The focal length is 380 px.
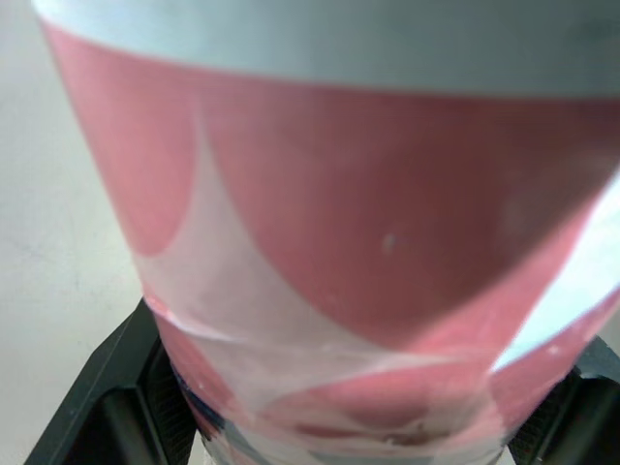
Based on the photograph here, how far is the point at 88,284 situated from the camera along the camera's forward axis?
11.2cm

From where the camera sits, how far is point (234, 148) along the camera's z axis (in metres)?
0.093

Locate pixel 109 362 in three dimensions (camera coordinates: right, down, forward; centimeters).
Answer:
(-3.3, 2.1, 6.1)

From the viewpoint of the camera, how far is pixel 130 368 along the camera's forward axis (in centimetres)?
6.2

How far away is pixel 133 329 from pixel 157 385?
1.1cm

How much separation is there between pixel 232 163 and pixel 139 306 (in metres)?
0.038

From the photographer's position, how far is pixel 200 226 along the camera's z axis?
0.084m

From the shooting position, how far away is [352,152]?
0.297ft

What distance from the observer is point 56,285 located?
0.111 metres

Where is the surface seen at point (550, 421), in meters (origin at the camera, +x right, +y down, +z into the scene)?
(0.042, 0.033, 0.065)

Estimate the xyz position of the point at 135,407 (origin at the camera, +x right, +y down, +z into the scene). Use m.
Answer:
(-0.029, 0.029, 0.062)

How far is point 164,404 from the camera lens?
66mm

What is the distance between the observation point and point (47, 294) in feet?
0.362

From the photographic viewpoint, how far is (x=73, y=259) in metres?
0.113
